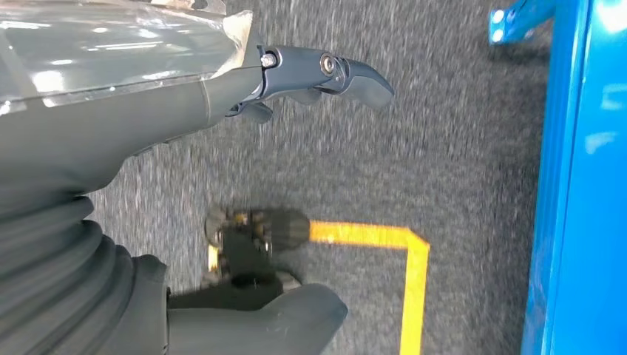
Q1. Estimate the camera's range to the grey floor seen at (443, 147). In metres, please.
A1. 0.256 metres.

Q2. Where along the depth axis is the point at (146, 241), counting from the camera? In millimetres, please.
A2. 274 millimetres.

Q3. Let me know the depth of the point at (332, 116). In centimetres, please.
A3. 25.3 centimetres.

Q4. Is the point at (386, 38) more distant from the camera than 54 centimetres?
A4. Nope.

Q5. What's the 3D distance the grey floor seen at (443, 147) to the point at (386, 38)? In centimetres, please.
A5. 9.6 centimetres.

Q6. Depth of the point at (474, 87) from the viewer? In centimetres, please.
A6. 24.7 centimetres.

